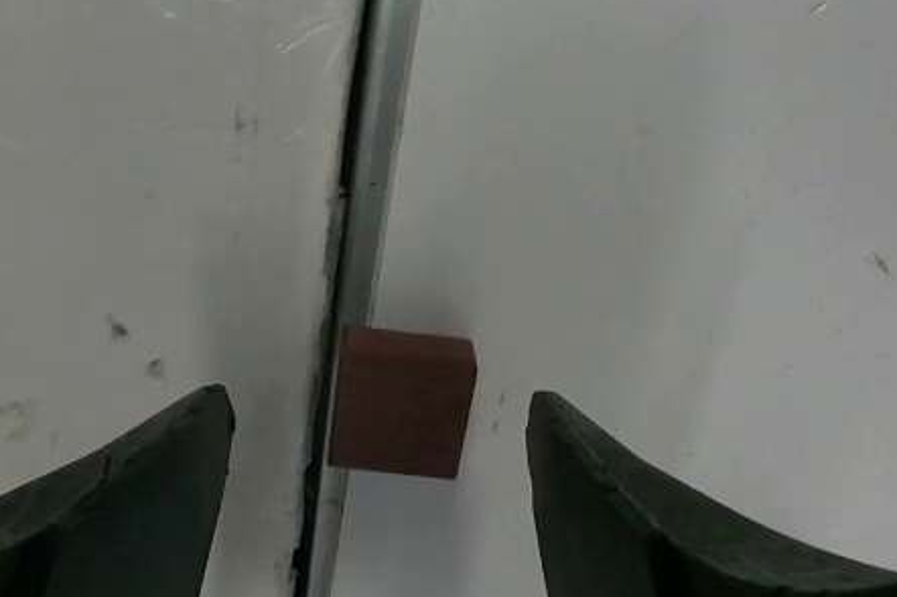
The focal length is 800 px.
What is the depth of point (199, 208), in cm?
16.5
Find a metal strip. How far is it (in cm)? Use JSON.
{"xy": [378, 130], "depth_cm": 16.3}
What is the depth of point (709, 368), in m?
0.185
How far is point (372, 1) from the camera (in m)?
0.153
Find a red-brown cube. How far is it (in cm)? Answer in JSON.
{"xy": [402, 405], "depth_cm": 17.4}
